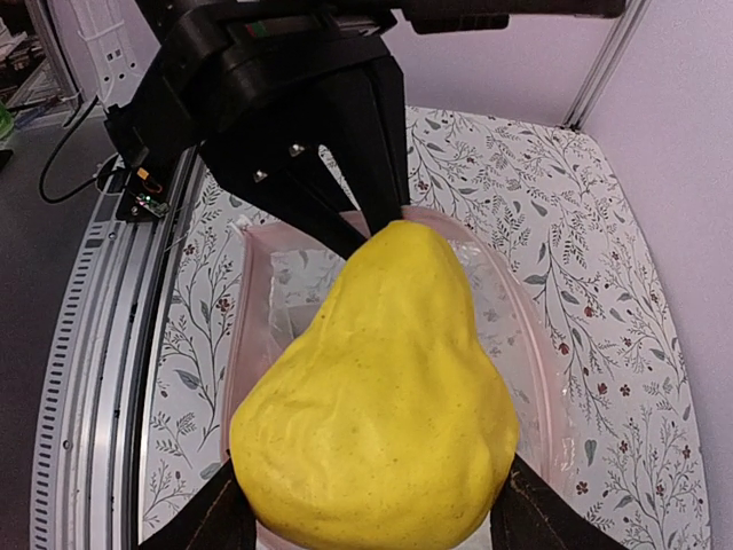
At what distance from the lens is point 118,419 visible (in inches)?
13.36

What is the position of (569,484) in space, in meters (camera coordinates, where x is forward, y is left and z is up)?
(0.349, -0.223, -0.234)

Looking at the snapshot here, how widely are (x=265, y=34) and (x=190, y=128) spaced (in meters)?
0.031

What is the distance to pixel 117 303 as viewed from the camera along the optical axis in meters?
0.405

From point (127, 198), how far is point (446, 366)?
0.535 meters

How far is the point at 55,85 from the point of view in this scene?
24.71 inches

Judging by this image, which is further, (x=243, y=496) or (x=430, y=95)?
(x=430, y=95)

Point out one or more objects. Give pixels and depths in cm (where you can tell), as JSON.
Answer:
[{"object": "yellow pear-shaped toy fruit", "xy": [378, 401], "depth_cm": 7.5}, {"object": "pink zipper strip", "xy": [244, 344]}]

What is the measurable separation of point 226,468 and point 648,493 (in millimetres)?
515

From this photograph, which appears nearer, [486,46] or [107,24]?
[107,24]

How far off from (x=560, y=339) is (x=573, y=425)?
109 mm

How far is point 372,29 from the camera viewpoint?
134mm

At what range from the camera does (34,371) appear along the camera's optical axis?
1.131 feet

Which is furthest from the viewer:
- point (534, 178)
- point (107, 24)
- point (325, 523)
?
point (534, 178)

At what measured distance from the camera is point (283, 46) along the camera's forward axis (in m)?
0.084

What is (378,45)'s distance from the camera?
0.386ft

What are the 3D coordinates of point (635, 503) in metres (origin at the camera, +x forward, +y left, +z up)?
(0.337, -0.322, -0.279)

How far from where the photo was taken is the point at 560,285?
482 millimetres
